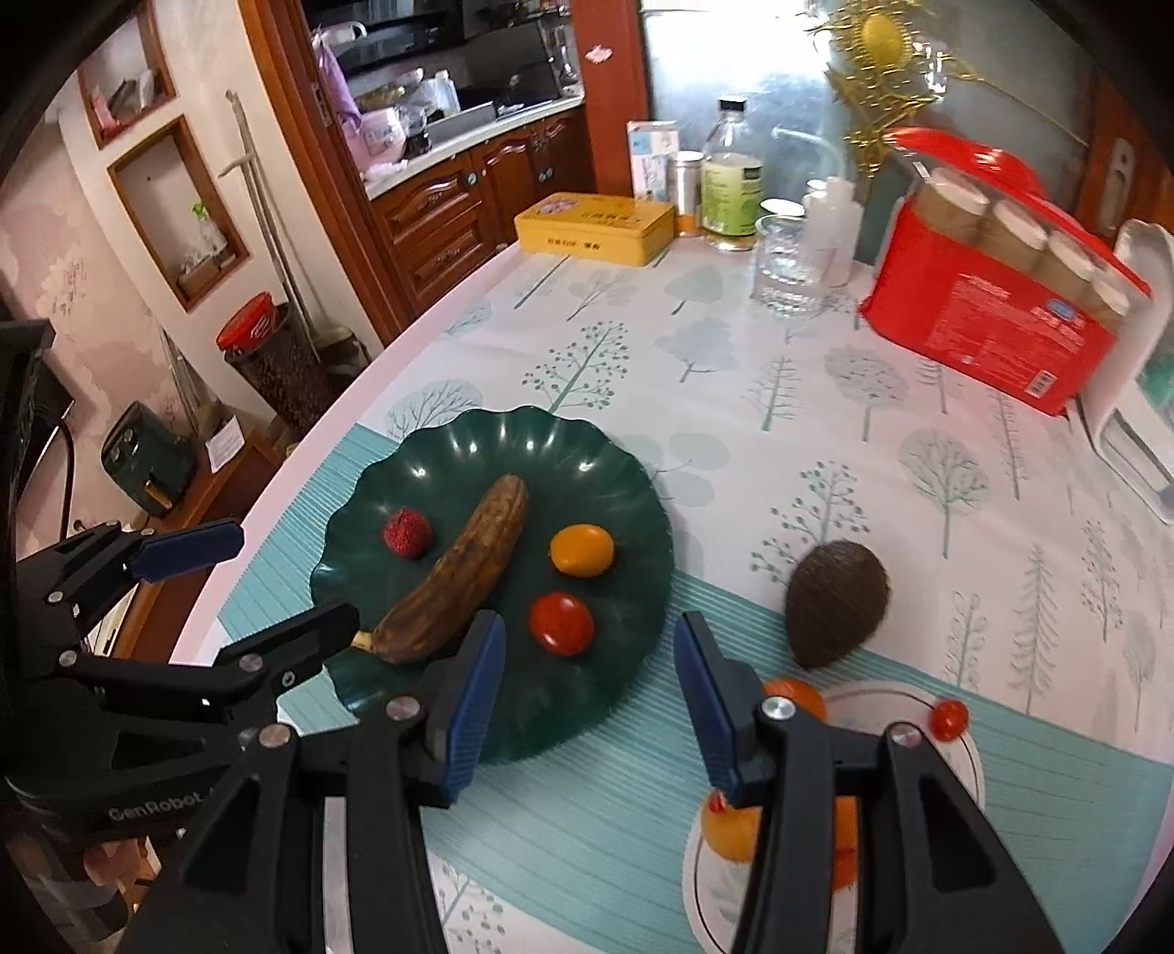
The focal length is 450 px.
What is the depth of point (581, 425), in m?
0.306
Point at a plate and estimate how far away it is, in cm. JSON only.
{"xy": [580, 478], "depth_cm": 30.1}
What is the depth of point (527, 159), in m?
1.343
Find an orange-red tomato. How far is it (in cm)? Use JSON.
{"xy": [560, 621], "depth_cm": 23.5}
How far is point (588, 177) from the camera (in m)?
1.702
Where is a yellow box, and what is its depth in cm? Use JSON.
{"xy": [617, 230], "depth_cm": 43.2}
